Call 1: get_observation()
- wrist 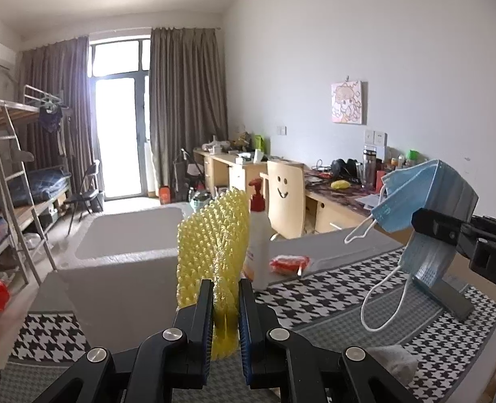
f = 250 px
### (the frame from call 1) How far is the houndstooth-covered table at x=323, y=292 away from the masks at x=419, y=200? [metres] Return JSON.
{"value_m": 0.31}

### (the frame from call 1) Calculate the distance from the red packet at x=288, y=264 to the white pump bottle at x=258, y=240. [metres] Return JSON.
{"value_m": 0.12}

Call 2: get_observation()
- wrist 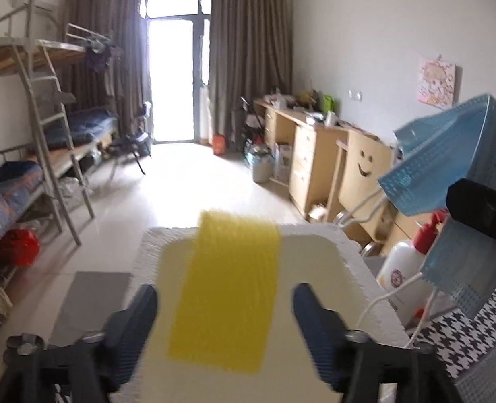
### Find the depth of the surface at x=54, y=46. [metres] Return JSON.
{"value_m": 1.18}

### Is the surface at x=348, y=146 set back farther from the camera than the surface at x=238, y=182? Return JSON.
{"value": false}

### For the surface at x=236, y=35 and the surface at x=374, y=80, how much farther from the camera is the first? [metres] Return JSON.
{"value_m": 1.24}

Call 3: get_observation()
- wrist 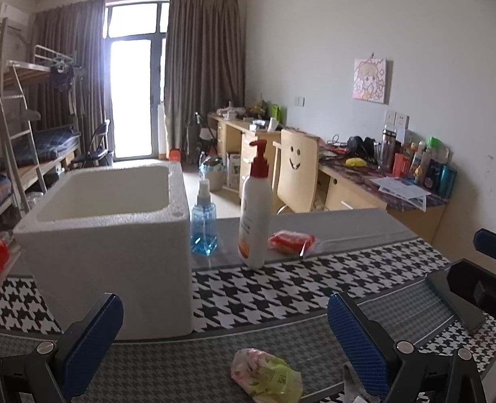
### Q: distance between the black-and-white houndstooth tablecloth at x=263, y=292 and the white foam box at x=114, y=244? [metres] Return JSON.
{"value_m": 0.23}

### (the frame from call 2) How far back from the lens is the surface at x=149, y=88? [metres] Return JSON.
{"value_m": 3.04}

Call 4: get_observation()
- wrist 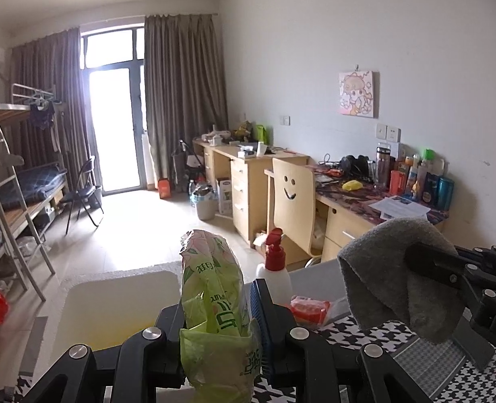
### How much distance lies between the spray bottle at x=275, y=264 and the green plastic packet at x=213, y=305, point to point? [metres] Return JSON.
{"value_m": 0.24}

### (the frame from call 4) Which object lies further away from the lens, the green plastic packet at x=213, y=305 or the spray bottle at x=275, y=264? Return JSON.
{"value": "spray bottle"}

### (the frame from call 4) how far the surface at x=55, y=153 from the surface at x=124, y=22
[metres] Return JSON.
{"value_m": 2.15}

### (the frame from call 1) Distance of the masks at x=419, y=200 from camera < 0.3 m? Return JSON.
{"value": true}

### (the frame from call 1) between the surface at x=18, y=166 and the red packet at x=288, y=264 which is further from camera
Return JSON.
{"value": "surface at x=18, y=166"}

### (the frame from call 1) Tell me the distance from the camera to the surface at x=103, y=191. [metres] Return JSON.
{"value_m": 3.30}

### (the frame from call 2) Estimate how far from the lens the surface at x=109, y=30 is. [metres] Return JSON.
{"value_m": 2.39}

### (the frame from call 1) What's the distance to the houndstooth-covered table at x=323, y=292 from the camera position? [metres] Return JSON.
{"value_m": 0.42}

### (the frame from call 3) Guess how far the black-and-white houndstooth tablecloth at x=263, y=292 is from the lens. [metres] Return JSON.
{"value_m": 0.34}

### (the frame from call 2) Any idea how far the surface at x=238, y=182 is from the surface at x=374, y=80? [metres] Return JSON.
{"value_m": 1.63}

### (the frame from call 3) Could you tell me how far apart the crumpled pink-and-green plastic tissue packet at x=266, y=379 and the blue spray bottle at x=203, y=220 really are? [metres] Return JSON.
{"value_m": 0.26}

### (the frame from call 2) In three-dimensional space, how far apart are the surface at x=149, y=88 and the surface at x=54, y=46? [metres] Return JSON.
{"value_m": 1.90}

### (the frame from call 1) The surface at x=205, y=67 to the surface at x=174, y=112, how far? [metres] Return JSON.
{"value_m": 0.89}

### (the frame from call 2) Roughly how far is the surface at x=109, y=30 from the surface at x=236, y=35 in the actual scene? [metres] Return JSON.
{"value_m": 1.76}

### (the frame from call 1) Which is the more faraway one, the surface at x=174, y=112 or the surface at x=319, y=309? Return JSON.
{"value": "surface at x=174, y=112"}

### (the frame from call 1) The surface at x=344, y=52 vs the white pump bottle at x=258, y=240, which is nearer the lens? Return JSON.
{"value": "white pump bottle at x=258, y=240"}

